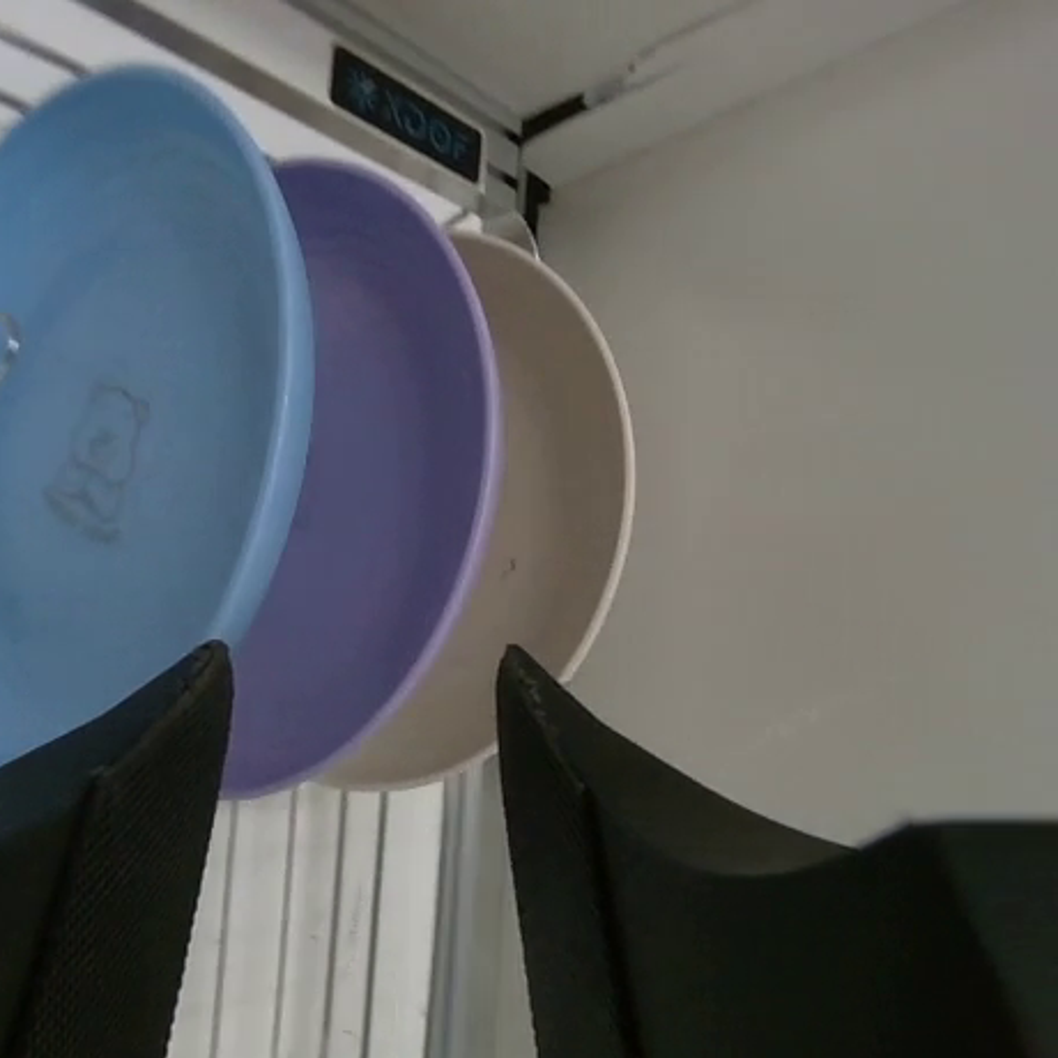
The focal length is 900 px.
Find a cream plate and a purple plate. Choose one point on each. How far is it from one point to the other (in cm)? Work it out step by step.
Cream plate: at (571, 484), depth ≈ 28.3 cm
Purple plate: at (387, 461), depth ≈ 26.0 cm
Gap across the image ≈ 5.8 cm
Depth gap = 28.3 − 26.0 = 2.3 cm
Total distance = √(gap across the image² + depth gap²) = √(5.8² + 2.3²) = 6.2 cm
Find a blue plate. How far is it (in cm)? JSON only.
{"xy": [77, 484], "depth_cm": 25.8}
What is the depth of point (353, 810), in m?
0.448
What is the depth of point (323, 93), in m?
0.446
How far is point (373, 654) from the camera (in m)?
0.242
